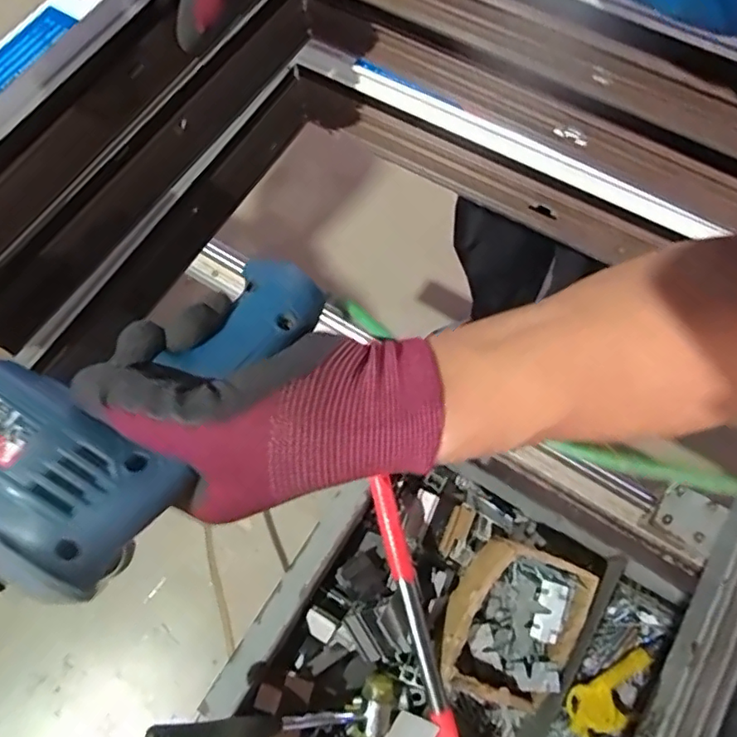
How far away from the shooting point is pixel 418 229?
1.459 meters

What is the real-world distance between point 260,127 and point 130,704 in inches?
46.66

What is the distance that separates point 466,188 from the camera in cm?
55.6

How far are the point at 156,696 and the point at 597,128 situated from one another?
1.290 metres

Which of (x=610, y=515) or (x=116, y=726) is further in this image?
(x=116, y=726)

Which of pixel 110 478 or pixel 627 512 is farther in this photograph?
pixel 627 512

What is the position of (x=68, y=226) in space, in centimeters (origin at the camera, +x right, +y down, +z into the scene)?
(-22.4, -10.6, 42.5)

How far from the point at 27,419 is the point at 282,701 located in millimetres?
516

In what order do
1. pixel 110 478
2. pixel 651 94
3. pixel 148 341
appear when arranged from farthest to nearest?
pixel 651 94, pixel 148 341, pixel 110 478

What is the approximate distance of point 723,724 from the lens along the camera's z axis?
1.258ft

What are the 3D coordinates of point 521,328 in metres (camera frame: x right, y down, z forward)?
(0.074, -0.019, 0.276)

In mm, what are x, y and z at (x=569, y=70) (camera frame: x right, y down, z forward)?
(148, -219, 424)

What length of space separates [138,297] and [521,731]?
65.6 centimetres

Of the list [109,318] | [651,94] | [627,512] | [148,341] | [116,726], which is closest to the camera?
[148,341]

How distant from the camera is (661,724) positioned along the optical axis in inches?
17.46

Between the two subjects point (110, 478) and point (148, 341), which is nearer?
point (110, 478)

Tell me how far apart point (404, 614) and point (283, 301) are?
0.512 m

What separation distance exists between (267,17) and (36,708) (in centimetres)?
133.4

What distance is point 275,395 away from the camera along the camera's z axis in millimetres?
224

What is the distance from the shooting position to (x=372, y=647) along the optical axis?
0.683 m

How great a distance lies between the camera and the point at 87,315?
0.466m

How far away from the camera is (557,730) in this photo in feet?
2.237

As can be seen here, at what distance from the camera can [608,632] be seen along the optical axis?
0.723 m
